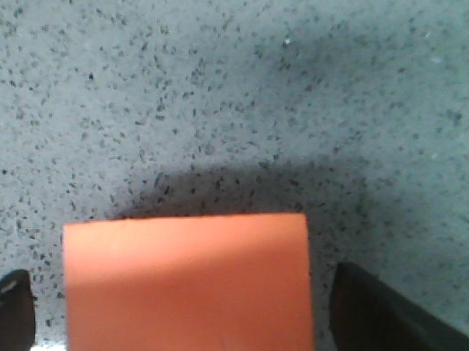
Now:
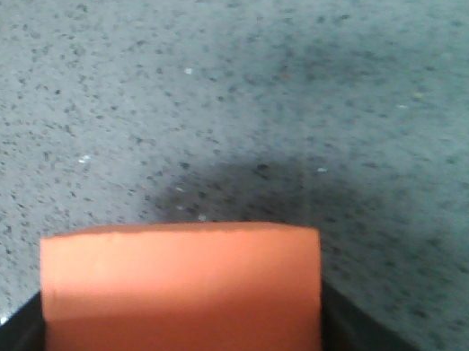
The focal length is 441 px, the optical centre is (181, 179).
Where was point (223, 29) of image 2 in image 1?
out of view
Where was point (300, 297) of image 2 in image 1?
moved
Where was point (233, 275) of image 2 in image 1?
moved
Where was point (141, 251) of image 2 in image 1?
moved
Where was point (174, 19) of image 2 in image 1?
out of view
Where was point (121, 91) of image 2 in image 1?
out of view
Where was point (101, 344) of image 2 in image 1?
on the gripper
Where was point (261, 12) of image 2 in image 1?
out of view
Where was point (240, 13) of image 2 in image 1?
out of view
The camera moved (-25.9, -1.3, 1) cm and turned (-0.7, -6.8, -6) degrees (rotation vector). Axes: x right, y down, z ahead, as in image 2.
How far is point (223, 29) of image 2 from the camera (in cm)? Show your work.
Match in image 1: out of view, so can't triangulate
Estimated depth ≈ 19.4 cm
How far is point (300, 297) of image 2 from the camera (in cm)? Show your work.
Match in image 1: it moved, so can't triangulate
Estimated depth ≈ 9.0 cm
